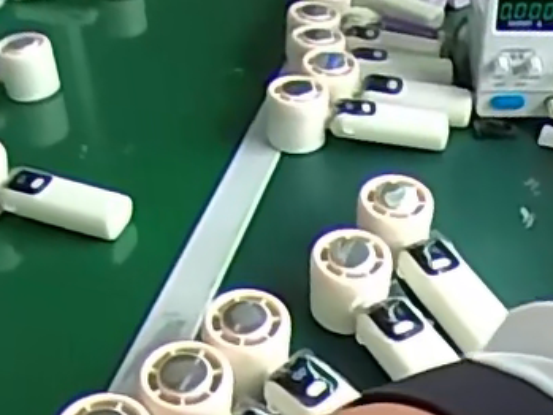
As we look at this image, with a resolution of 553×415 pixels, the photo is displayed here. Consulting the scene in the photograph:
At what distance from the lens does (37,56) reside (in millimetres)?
926

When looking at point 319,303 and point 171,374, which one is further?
point 319,303

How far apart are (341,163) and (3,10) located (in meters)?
0.586

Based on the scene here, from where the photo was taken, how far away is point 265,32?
1092mm

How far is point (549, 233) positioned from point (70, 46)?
0.783 m

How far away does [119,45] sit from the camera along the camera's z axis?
123.7 cm

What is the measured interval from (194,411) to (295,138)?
0.359 metres

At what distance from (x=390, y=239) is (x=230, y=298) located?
0.139 meters

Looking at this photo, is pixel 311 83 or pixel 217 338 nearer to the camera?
pixel 217 338

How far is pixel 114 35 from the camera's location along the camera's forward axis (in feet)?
4.031

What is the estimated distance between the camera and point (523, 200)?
0.753 metres

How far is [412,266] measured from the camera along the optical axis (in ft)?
2.089

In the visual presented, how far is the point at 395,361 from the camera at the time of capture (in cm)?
57.5

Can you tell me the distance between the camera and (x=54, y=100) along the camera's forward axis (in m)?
0.947

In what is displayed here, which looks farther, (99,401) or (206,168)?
(206,168)

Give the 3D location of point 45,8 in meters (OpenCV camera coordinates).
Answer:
(-0.311, -0.267, 1.204)

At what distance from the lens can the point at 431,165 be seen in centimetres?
81.2

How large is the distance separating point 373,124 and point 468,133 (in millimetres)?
95

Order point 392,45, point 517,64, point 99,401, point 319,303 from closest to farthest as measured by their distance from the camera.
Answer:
point 99,401 < point 319,303 < point 517,64 < point 392,45

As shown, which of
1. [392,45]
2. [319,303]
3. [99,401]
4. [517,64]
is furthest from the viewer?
[392,45]

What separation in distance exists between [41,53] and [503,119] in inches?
18.62

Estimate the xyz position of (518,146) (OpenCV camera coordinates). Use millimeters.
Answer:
(227, -57, 826)

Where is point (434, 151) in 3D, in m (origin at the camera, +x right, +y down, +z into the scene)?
(0.147, -0.052, 0.824)
